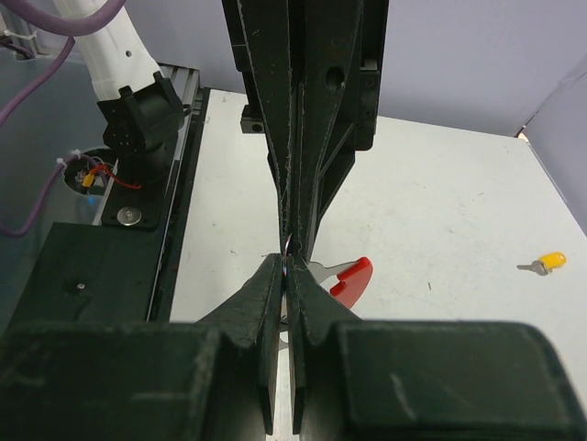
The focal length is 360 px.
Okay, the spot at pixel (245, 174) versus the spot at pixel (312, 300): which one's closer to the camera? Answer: Between the spot at pixel (245, 174) and the spot at pixel (312, 300), the one more in the foreground is the spot at pixel (312, 300).
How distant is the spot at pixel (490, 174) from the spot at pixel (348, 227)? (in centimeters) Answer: The direct distance between the spot at pixel (348, 227) and the spot at pixel (490, 174) works out to 36.0 cm.
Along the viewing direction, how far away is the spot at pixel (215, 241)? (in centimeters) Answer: The depth of the spot at pixel (215, 241) is 48.6 cm.
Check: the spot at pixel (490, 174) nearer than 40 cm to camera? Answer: no
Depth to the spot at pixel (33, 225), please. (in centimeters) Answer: From the viewpoint of this photo, the spot at pixel (33, 225) is 44.4 cm away.
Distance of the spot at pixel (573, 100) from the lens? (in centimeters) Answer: Looking through the camera, the spot at pixel (573, 100) is about 72.2 cm away.
